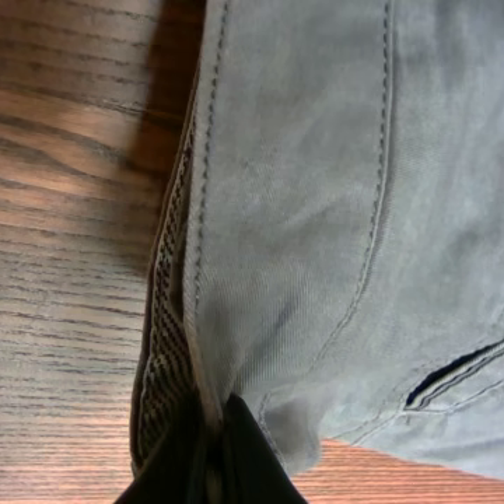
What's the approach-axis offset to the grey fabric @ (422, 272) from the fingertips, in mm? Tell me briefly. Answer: 63mm in the pointing direction.
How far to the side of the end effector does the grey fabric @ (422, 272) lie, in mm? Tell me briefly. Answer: Probably 69mm right.
